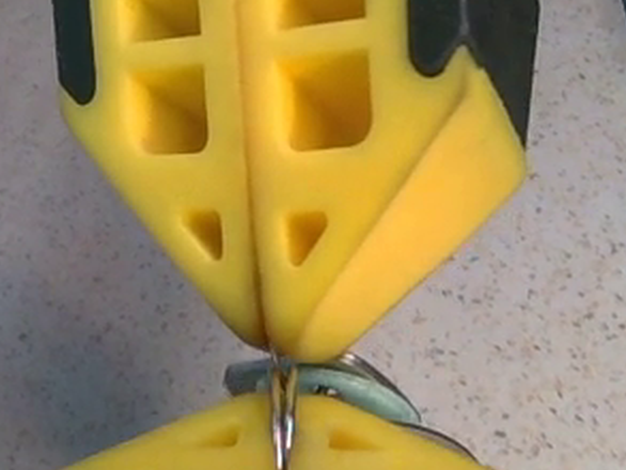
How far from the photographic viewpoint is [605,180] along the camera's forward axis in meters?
0.374

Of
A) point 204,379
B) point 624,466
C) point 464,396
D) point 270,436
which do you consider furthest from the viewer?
point 204,379

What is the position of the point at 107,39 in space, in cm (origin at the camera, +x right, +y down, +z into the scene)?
(-2.4, -2.3, 9.5)

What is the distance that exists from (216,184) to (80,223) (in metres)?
0.350

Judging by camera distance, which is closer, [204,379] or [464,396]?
[464,396]

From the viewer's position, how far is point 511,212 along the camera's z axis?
37.2 centimetres

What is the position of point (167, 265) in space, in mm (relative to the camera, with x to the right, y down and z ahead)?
(-68, 14, 392)

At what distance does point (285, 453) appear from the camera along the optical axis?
0.261 ft

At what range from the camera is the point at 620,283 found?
0.338m

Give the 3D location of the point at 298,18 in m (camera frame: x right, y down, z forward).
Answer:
(-0.002, -0.024, 0.090)

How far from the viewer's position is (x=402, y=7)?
0.266ft

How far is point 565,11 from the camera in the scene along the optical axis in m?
0.461

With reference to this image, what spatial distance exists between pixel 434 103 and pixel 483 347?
0.858ft

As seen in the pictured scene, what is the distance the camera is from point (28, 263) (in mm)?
412

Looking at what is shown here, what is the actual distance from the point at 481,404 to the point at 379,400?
223 mm

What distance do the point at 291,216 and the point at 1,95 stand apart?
48.2cm

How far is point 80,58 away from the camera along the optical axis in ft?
0.318

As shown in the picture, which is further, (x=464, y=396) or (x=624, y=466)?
(x=464, y=396)

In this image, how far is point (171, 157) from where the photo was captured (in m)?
0.094

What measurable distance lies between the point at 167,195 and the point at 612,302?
274mm

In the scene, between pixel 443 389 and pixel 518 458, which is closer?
pixel 518 458

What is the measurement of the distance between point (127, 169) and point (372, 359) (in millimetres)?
251

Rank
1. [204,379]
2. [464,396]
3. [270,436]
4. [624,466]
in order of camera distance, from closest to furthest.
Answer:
[270,436], [624,466], [464,396], [204,379]
